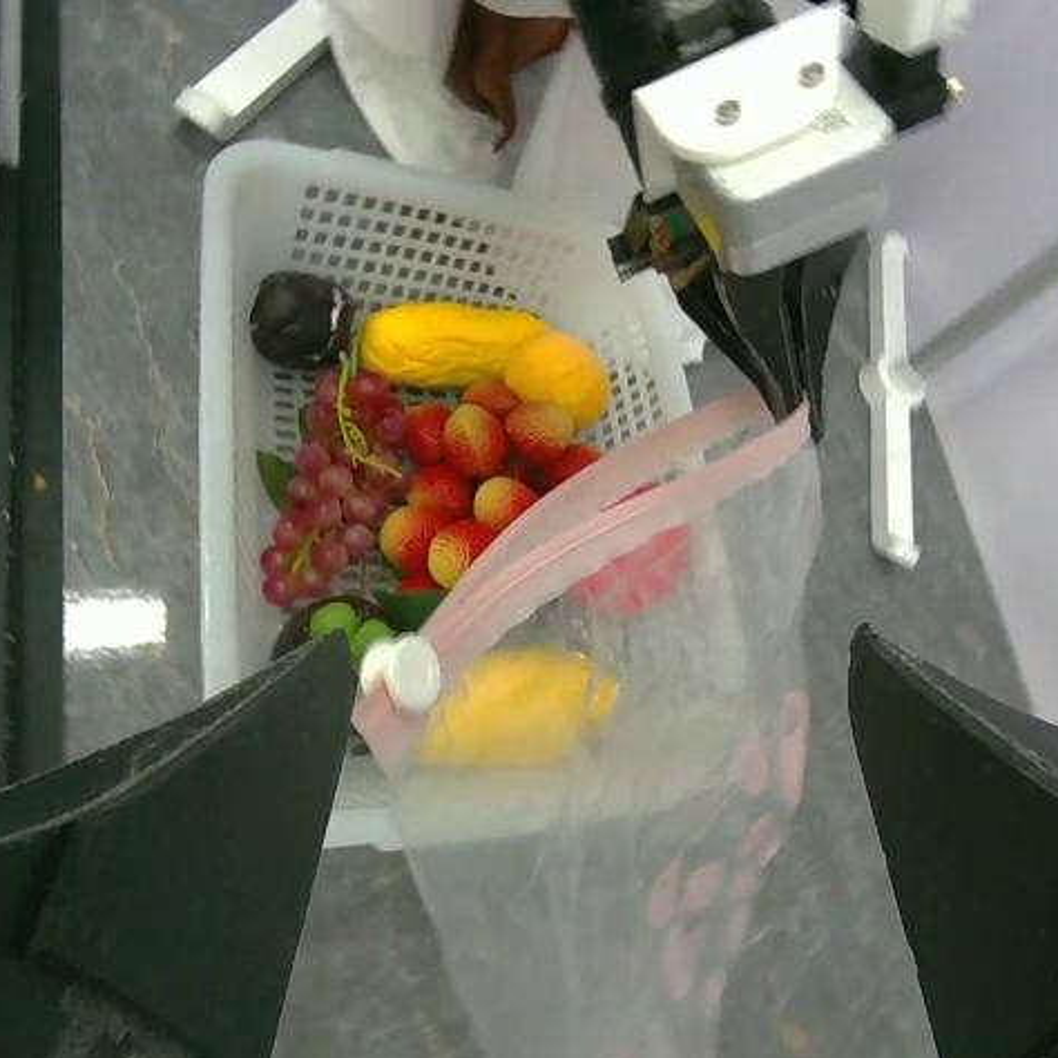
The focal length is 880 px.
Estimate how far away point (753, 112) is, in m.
0.188
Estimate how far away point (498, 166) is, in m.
0.613
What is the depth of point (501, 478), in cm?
47.6
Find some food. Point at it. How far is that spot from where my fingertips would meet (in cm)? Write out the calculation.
Where the fingertips would meet: at (600, 659), depth ~ 14.9 cm
Food: at (425, 344), depth ~ 51.1 cm
Ahead = object depth - fingertip depth = 51.1 - 14.9 = 36.2 cm
Right of the fingertips ~ -10.8 cm
Down from the fingertips ~ -13.4 cm
Distance = sqrt(ahead**2 + right**2 + down**2) = sqrt(36.2**2 + (-10.8)**2 + (-13.4)**2) = 40.1 cm
